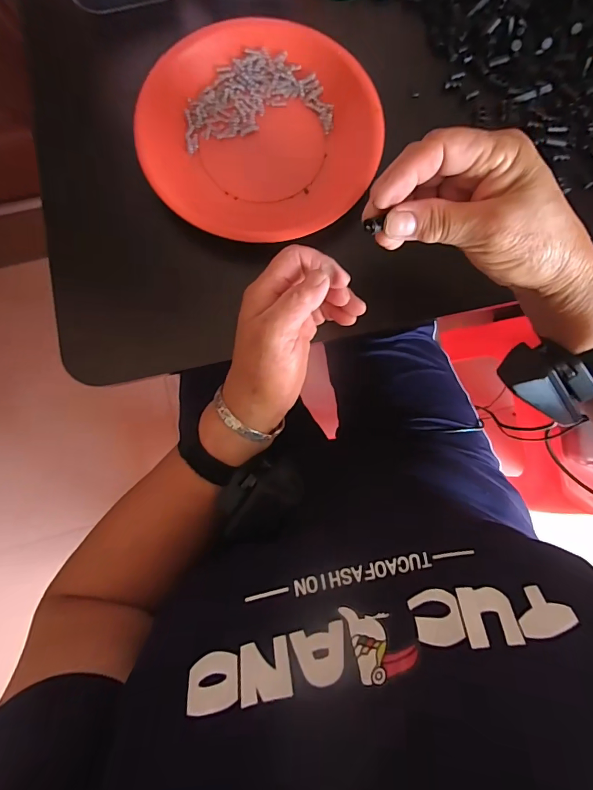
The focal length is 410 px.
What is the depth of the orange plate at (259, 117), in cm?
34.2
